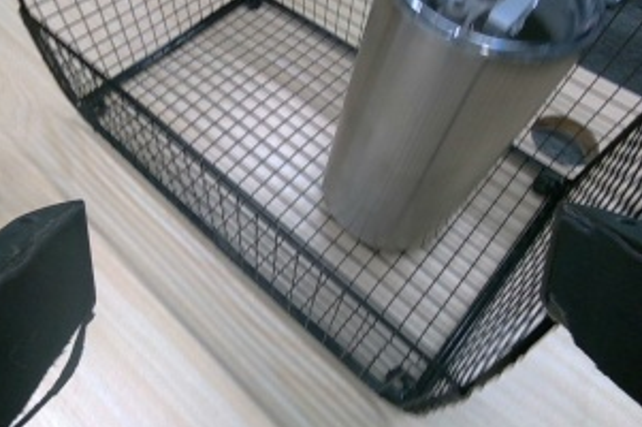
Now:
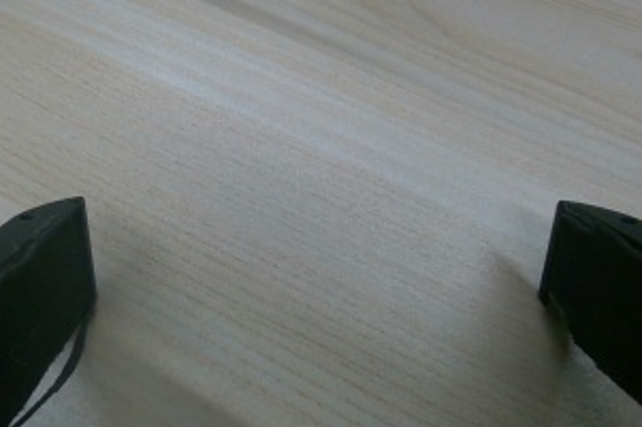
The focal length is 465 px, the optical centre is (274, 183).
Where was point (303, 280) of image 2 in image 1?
out of view
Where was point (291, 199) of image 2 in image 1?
out of view
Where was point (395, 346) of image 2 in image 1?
out of view
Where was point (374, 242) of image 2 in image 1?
out of view
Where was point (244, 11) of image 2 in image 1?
out of view
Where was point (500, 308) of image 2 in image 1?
out of view
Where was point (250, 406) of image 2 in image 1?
out of view
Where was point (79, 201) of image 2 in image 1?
on the gripper
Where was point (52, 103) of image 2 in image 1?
out of view
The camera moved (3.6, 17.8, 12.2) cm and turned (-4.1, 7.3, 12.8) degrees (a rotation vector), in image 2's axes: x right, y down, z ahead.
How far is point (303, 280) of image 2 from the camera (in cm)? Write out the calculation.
Match in image 1: out of view, so can't triangulate
Depth: about 9.8 cm
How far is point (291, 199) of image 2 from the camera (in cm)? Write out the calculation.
Match in image 1: out of view, so can't triangulate
Depth: about 10.7 cm
